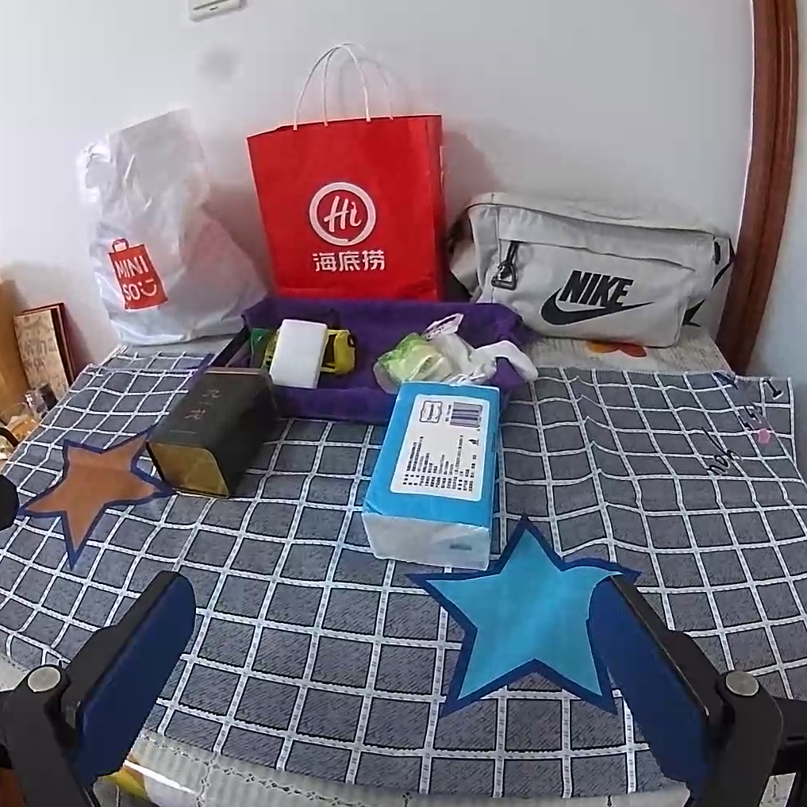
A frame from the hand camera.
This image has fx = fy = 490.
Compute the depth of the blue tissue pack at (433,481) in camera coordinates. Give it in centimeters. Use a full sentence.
Seen from the camera, the blue tissue pack at (433,481) lies at a depth of 34.8 centimeters.
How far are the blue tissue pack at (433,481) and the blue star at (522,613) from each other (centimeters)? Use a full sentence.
The 3D distance between the blue tissue pack at (433,481) and the blue star at (522,613) comes to 11.4 centimeters.
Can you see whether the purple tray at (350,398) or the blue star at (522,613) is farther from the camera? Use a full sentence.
Seen from the camera, of the purple tray at (350,398) and the blue star at (522,613) the further one is the purple tray.
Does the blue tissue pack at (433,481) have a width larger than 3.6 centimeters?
yes
